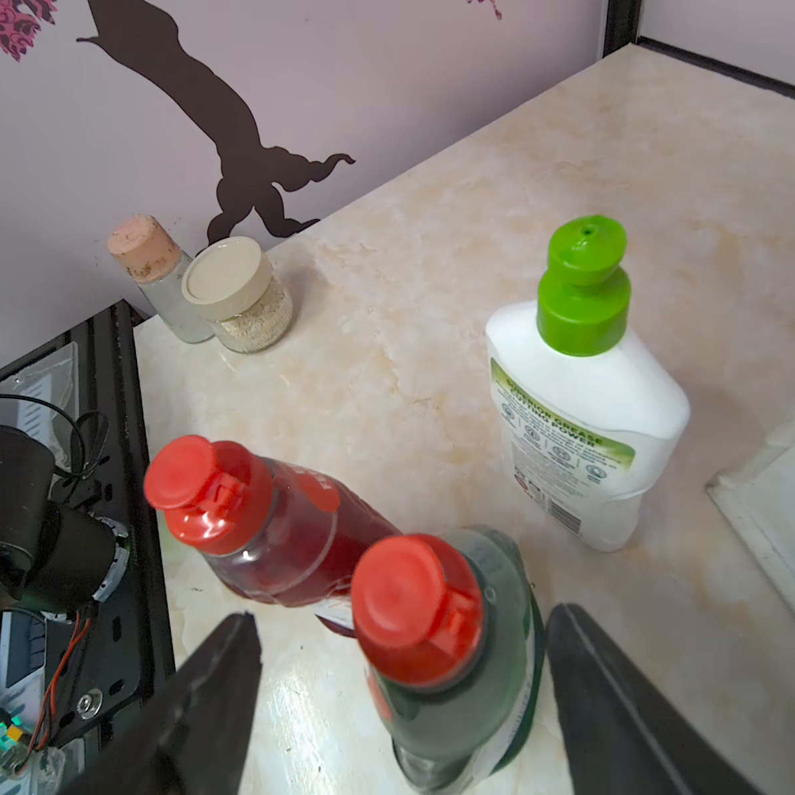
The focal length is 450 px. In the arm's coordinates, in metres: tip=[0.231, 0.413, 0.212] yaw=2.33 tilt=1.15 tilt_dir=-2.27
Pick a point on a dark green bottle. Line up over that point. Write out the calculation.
Dark green bottle: pixel (461, 687)
Where the gripper would land: (406, 636)
Error right in the picture ~ 0.007 m
Error up in the picture ~ -0.005 m
Picture right, in the arm's axes = (cos(yaw), sin(yaw)) = (cos(2.33), sin(2.33)) = (-0.688, 0.725)
Picture up, in the arm's axes = (-sin(yaw), cos(yaw)) = (-0.725, -0.688)
Move = error right * picture right + error up * picture up = 0.007 * (-0.688, 0.725) + (-0.005) * (-0.725, -0.688) = (-0.001, 0.009) m
New position = tip + move = (0.231, 0.413) + (-0.001, 0.009) = (0.230, 0.422) m
Distance to move = sqrt((-0.001)**2 + 0.009**2) = 0.009 m
Already lined up (within 0.02 m)? 0.009 < 0.02, so yes
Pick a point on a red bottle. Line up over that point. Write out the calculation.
Red bottle: pixel (265, 525)
Where the gripper would land: (406, 636)
Error right in the picture ~ -0.048 m
Error up in the picture ~ 0.033 m
Picture right, in the arm's axes = (cos(yaw), sin(yaw)) = (cos(2.33), sin(2.33)) = (-0.688, 0.725)
Picture up, in the arm's axes = (-sin(yaw), cos(yaw)) = (-0.725, -0.688)
Move = error right * picture right + error up * picture up = -0.048 * (-0.688, 0.725) + 0.033 * (-0.725, -0.688) = (0.009, -0.058) m
New position = tip + move = (0.231, 0.413) + (0.009, -0.058) = (0.240, 0.355) m
Distance to move = sqrt(0.009**2 + (-0.058)**2) = 0.059 m
Already lined up (within 0.02 m)? 0.059 >= 0.02, so no
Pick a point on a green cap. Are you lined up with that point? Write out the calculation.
Green cap: pixel (585, 316)
Where the gripper would land: (406, 636)
Error right in the picture ~ 0.058 m
Error up in the picture ~ 0.090 m
Picture right, in the arm's axes = (cos(yaw), sin(yaw)) = (cos(2.33), sin(2.33)) = (-0.688, 0.725)
Picture up, in the arm's axes = (-sin(yaw), cos(yaw)) = (-0.725, -0.688)
Move = error right * picture right + error up * picture up = 0.058 * (-0.688, 0.725) + 0.090 * (-0.725, -0.688) = (-0.105, -0.020) m
New position = tip + move = (0.231, 0.413) + (-0.105, -0.020) = (0.126, 0.393) m
Distance to move = sqrt((-0.105)**2 + (-0.020)**2) = 0.107 m
Lined up (within 0.02 m)? 0.107 >= 0.02, so no
